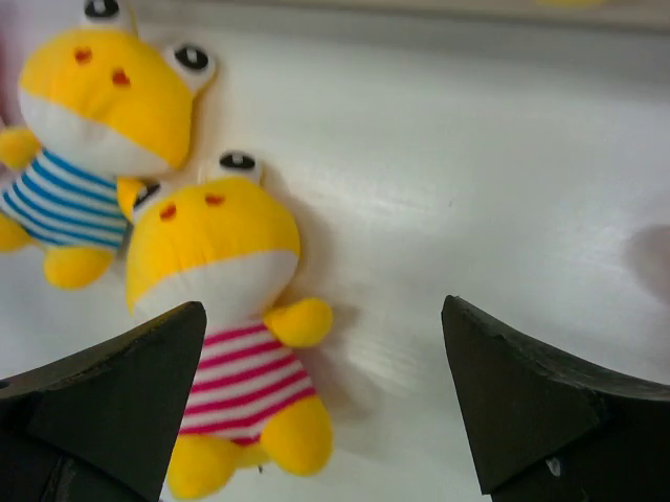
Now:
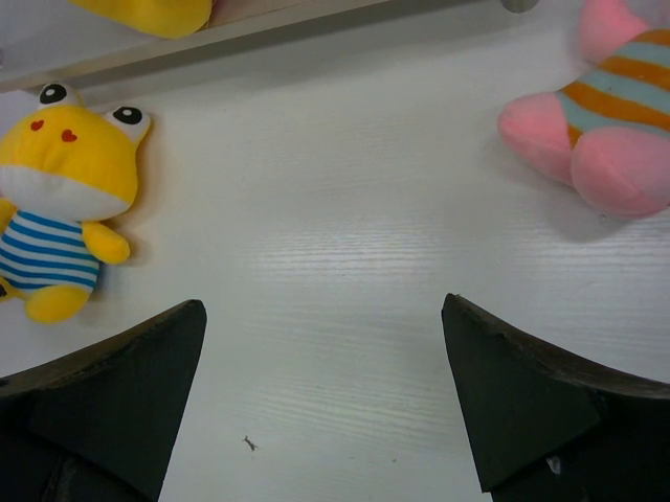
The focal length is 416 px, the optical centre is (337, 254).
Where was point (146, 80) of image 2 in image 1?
[219, 11]
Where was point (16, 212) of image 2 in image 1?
[41, 151]
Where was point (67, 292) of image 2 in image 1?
[90, 255]
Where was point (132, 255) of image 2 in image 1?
hidden
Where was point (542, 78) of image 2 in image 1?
out of view
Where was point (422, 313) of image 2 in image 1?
hidden
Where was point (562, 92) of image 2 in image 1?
out of view
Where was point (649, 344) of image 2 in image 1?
out of view
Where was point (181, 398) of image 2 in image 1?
on the gripper
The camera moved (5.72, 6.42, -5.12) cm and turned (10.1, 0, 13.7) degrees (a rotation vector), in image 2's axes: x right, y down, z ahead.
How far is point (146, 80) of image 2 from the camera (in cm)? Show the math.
Same point in image 1: (219, 11)
Lens distortion: small
With the camera's turn undone = (219, 11) rotated by (-10.1, 0, -13.7) degrees = (186, 132)
Parallax in y = 132 - 80 = 52 px
Pixels from centre = 132 - 254 = -122 px
Depth = (focal length * move down - pixels from centre * move ahead) / parallax = (416 * 6.42 - (-122) * (-5.12)) / 52 = (2670.72 - 624.64) / 52 = 2046.08 / 52 = 39.3 cm
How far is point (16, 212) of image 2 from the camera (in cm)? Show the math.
Same point in image 1: (41, 151)
Lens distortion: small
With the camera's turn undone = (41, 151) rotated by (-10.1, 0, -13.7) degrees = (38, 297)
Parallax in y = 297 - 212 = 85 px
Pixels from centre = 297 - 254 = 43 px
Depth = (focal length * move down - pixels from centre * move ahead) / parallax = (416 * 6.42 - 43 * (-5.12)) / 85 = (2670.72 - (-220.16)) / 85 = 2890.88 / 85 = 34.0 cm
